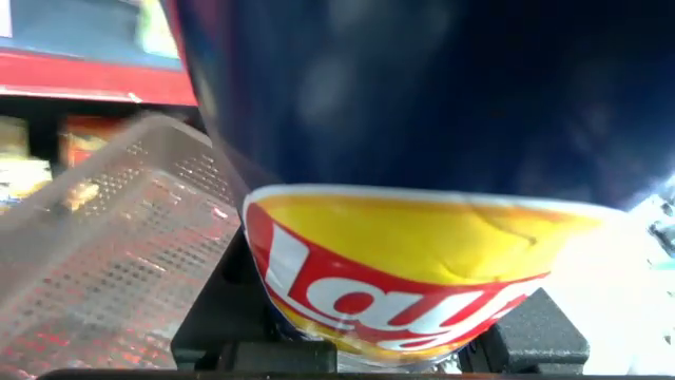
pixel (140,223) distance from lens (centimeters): 44.6
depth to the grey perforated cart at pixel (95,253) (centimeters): 39.6
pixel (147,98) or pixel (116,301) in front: pixel (116,301)
